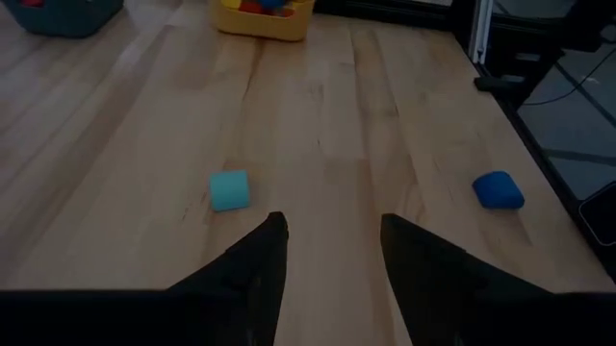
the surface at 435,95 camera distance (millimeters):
412
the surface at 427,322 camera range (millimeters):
75
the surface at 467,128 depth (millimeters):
372
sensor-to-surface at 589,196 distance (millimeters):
285
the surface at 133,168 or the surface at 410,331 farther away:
surface at 133,168
